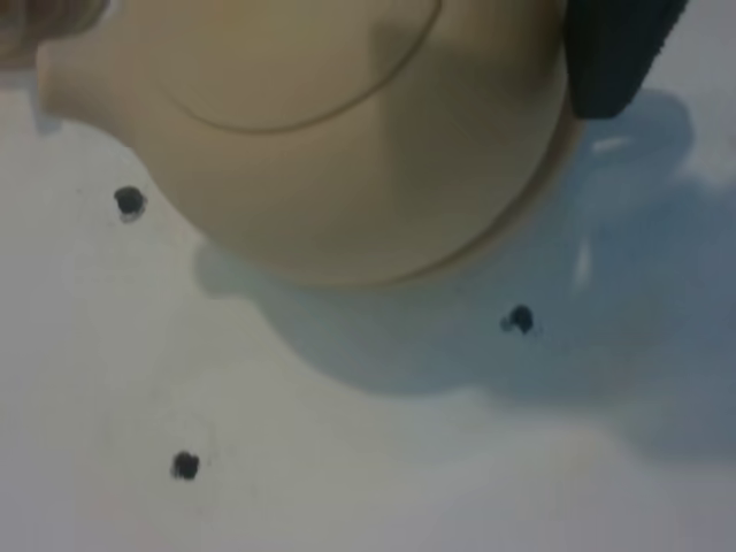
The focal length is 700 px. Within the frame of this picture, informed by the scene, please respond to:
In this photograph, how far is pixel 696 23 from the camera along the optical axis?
186 mm

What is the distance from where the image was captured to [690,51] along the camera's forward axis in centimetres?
18.6

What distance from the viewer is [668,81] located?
0.609 feet
